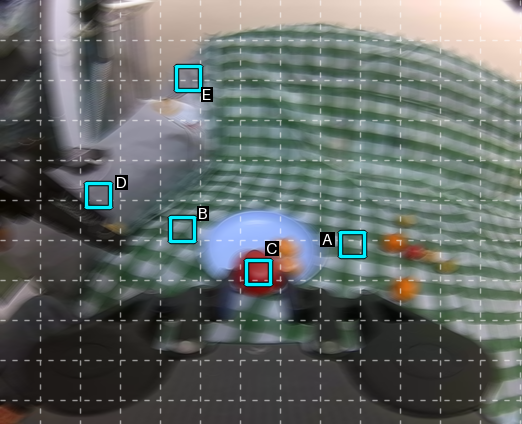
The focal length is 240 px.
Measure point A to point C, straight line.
0.342 metres
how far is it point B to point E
0.495 metres
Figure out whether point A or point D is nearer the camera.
point D
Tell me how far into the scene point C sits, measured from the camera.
0.135 metres
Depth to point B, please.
0.454 metres
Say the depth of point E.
0.641 metres
